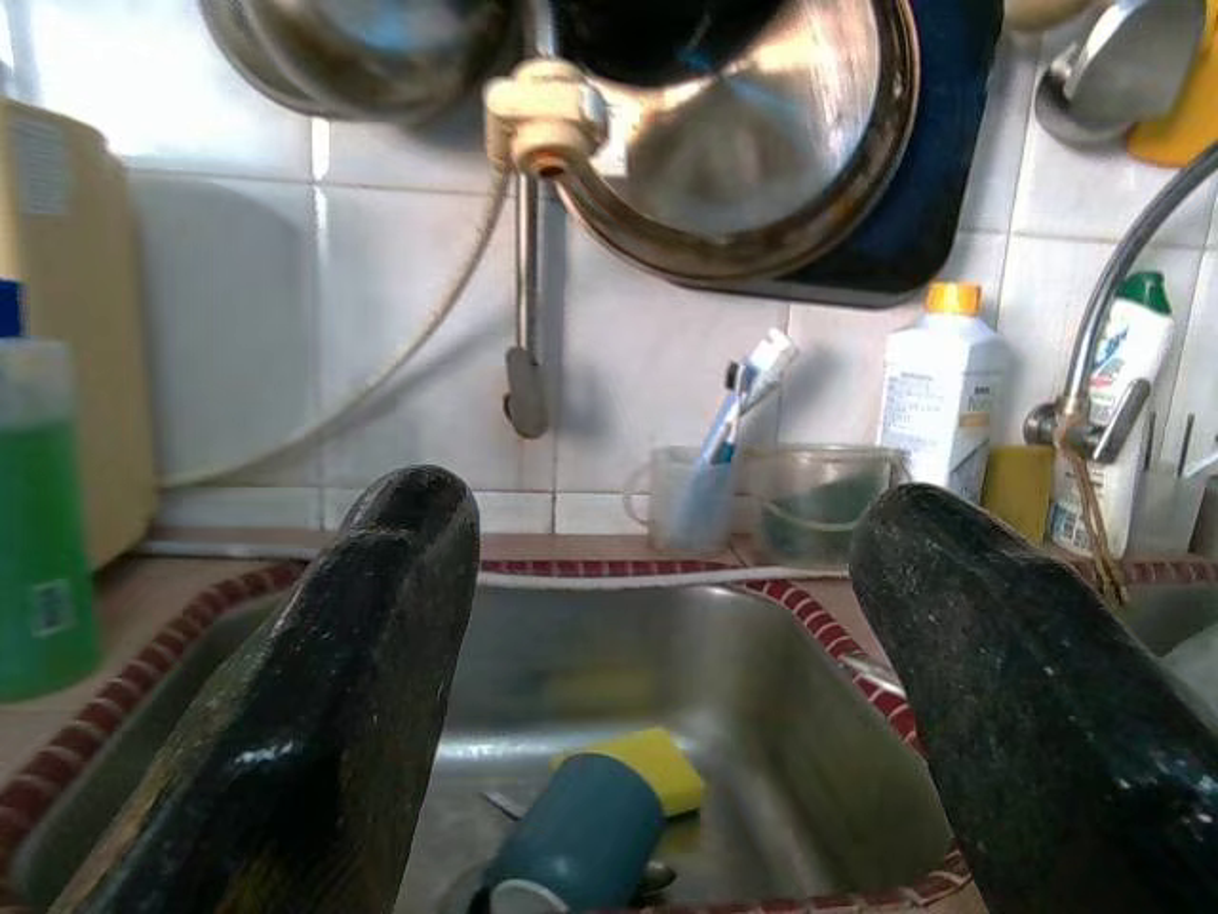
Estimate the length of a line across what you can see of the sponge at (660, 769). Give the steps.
Real size ≈ 7.8 cm
Edge pixels: (617, 739), (701, 798)
Size in pixels = √((701 - 617)² + (798 - 739)²) = 103 px
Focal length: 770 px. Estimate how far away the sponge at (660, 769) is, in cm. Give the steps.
Distance = focal length × real size / size in pixels = 770 × 7.8 / 103 = 58.3 cm
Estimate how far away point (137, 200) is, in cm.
57.2
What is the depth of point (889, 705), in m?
0.422
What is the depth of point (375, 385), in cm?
59.8
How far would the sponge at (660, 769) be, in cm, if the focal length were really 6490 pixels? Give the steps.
Distance = focal length × real size / size in pixels = 6490 × 7.8 / 103 = 491.5 cm
